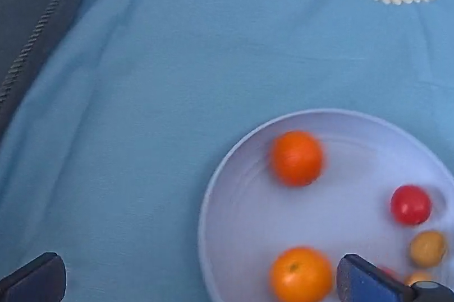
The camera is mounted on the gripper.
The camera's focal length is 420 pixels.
**Pick the farther one: the blue cloth at (192, 46) or the red tomato at (410, 203).**
the blue cloth

**How far into the scene is the plate at (251, 216), counting from the camera?**
about 265mm

**What would you say the width of the small orange fruit at (301, 277) is?**
about 36mm

**How far off is the small orange fruit at (301, 277) from whoever took this picture?**
about 221mm

